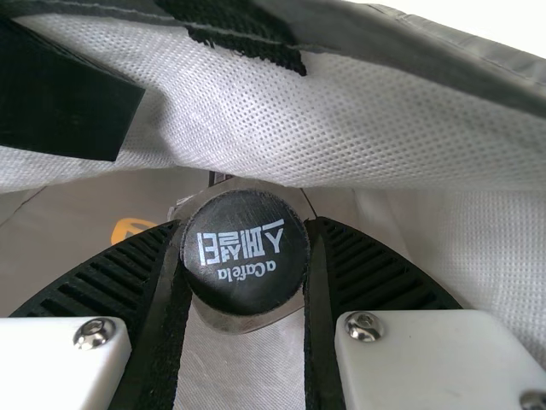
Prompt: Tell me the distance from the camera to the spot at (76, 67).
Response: 3.0 in

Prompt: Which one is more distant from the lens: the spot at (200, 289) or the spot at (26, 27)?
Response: the spot at (200, 289)

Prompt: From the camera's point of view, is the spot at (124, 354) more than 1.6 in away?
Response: yes

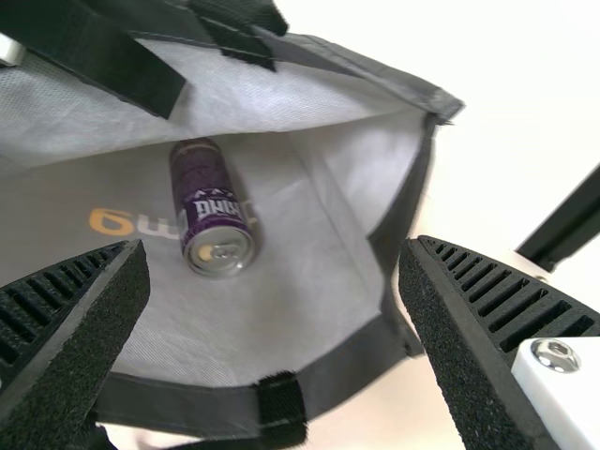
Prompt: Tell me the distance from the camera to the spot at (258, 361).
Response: 9.2 in

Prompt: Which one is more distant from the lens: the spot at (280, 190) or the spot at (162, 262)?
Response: the spot at (280, 190)

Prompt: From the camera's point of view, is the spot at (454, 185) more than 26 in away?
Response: no

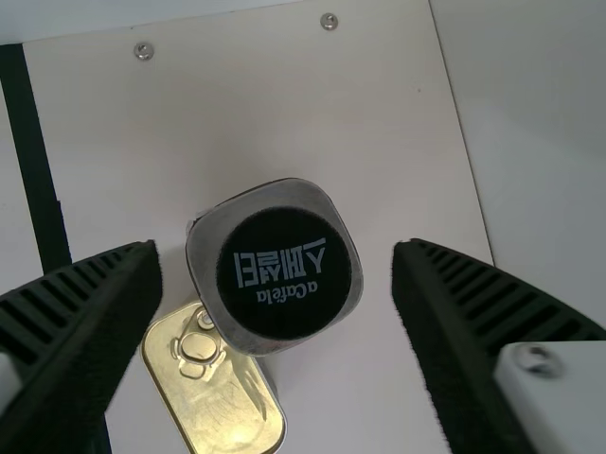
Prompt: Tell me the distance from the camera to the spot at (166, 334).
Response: 8.3 in

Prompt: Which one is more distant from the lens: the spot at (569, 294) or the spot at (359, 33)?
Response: the spot at (359, 33)

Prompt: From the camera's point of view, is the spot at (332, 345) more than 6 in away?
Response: yes

